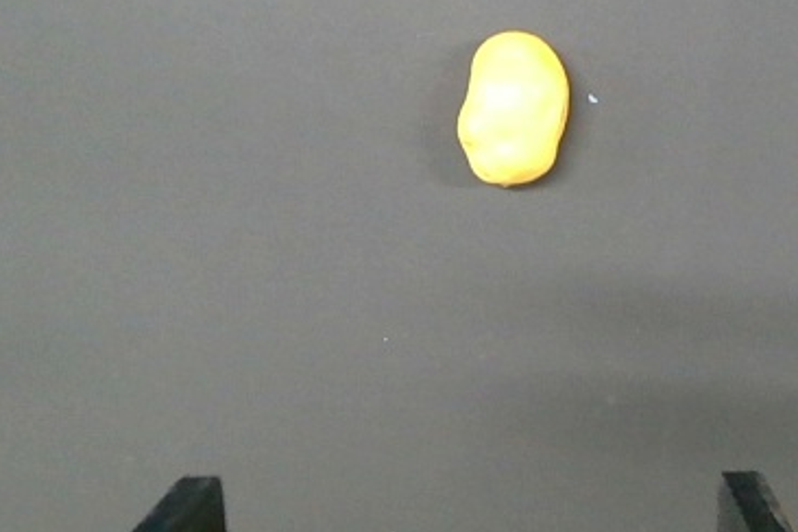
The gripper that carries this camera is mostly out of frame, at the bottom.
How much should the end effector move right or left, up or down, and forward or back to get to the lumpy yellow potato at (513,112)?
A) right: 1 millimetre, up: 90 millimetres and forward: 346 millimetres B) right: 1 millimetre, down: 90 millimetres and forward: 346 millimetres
A
